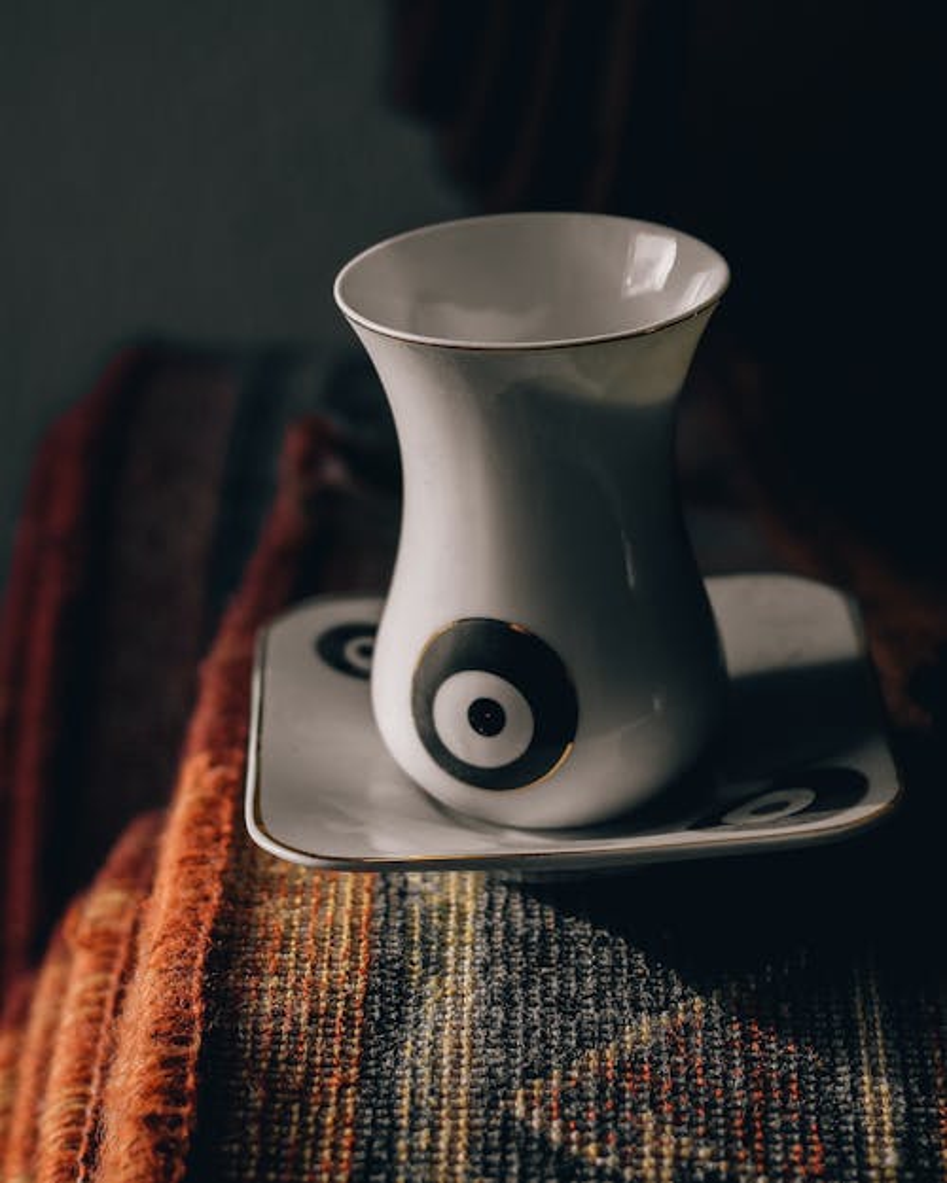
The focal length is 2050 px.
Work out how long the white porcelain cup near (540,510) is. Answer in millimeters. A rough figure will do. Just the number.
98
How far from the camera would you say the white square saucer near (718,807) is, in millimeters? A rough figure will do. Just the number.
335
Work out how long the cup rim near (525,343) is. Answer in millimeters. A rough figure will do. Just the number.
59
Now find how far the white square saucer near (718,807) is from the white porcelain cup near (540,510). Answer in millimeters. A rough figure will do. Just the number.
58
